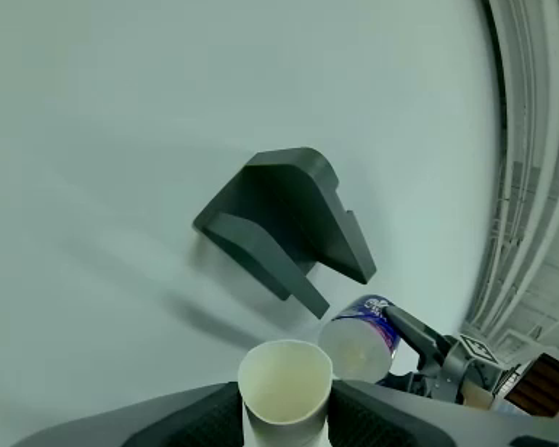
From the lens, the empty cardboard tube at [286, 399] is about 8.3 centimeters away.
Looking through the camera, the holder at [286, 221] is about 26.4 centimeters away.
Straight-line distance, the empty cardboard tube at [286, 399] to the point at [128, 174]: 20.0 centimeters.
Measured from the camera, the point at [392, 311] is 23.6 centimeters away.
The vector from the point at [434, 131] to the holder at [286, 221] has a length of 47.3 centimeters.
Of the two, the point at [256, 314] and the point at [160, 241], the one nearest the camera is the point at [160, 241].
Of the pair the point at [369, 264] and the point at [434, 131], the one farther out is the point at [434, 131].
